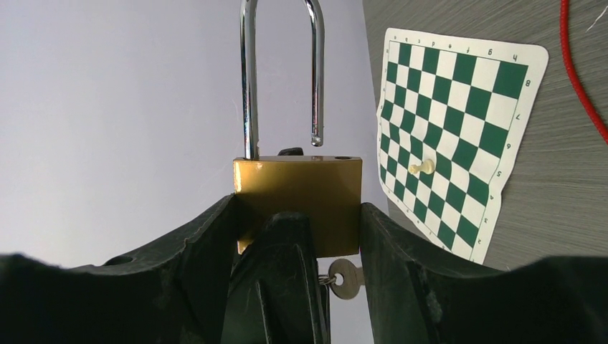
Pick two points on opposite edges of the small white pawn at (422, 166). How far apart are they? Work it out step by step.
Physical size ≈ 4.2 cm
Edge pixels: (409, 166), (434, 166)
Size in pixels = 434 - 409 = 25 px
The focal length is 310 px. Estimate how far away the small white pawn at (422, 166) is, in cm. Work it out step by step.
Depth = focal length × physical size / size in pixels = 310 × 4.2 / 25 = 52.1 cm
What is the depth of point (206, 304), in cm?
9.0
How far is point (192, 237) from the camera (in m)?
0.095
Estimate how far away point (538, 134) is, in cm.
33.0
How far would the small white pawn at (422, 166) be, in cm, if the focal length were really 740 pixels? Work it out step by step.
Depth = focal length × physical size / size in pixels = 740 × 4.2 / 25 = 124.3 cm
